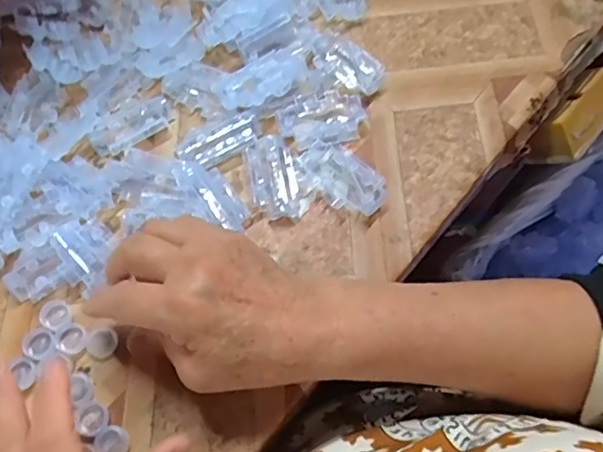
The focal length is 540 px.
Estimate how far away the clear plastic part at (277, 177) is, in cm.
40.7
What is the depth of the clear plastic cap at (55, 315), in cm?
37.0
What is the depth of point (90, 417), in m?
0.339
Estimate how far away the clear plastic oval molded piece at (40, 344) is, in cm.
36.2
